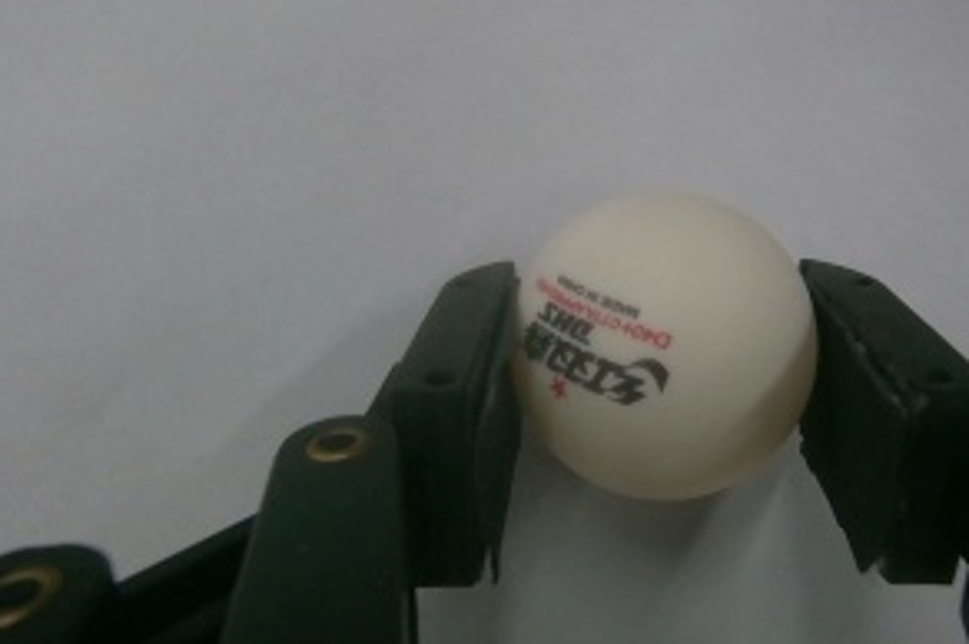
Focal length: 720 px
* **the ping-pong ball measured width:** 31 millimeters.
